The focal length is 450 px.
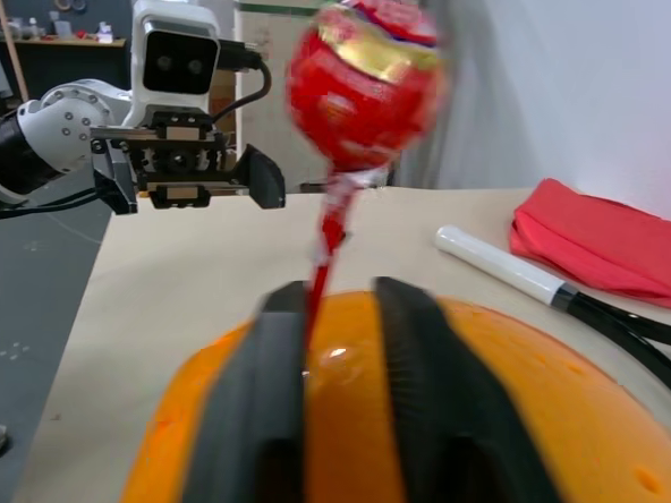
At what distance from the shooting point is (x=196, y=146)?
26.5 centimetres

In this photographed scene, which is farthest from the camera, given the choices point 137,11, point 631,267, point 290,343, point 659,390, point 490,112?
point 490,112

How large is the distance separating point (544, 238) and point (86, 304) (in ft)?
1.789

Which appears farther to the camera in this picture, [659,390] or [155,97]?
[659,390]

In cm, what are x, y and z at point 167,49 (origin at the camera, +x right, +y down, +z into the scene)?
(-9.4, -11.3, 24.5)

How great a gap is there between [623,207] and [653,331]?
1.011 feet

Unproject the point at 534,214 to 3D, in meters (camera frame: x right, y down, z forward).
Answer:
(0.277, -0.052, 0.630)

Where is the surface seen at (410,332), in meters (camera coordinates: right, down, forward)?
(0.013, 0.014, 0.075)

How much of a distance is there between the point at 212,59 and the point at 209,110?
1.27 inches

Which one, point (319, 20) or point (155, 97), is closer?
point (319, 20)

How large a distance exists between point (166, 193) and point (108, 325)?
7.67 inches

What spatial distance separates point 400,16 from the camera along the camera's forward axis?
82 millimetres

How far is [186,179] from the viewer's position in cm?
26.4

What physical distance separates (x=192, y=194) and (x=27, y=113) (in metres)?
0.143

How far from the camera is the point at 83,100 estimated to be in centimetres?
30.4

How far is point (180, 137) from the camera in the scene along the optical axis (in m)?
0.257

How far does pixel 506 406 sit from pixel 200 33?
0.255 metres

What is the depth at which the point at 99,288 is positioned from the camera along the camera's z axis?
1.414 feet

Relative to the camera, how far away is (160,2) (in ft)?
0.798

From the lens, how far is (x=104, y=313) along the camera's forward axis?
1.318 ft

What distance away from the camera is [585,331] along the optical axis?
1.499ft

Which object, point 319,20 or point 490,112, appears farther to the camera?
point 490,112

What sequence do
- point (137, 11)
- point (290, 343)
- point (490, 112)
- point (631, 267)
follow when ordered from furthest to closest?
point (490, 112) → point (631, 267) → point (137, 11) → point (290, 343)
